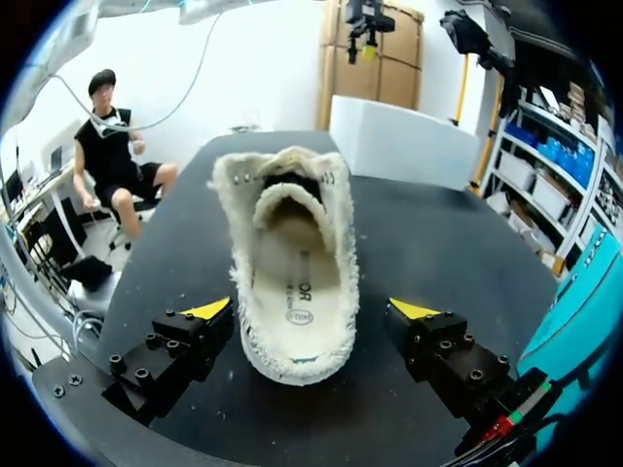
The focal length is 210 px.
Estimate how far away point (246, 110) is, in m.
1.26
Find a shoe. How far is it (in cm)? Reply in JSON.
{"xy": [295, 247], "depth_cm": 17.0}
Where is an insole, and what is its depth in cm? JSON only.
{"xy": [295, 277], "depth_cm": 15.0}
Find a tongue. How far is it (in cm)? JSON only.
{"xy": [277, 194], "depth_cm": 13.3}
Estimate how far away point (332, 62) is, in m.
1.05
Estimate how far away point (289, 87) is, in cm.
120.5
